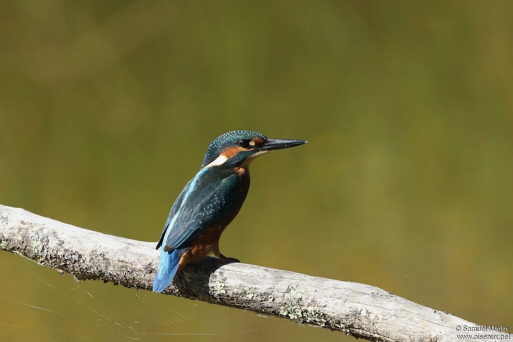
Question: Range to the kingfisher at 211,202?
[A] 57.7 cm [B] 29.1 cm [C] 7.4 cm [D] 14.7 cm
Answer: [A]

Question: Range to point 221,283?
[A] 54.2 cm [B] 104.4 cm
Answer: [A]

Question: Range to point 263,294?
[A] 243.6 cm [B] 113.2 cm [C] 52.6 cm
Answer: [C]

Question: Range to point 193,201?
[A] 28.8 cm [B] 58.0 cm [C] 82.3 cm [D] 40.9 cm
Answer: [B]

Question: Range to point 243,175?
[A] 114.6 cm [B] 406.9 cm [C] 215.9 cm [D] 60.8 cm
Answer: [D]

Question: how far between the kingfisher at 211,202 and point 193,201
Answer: 1.4 cm

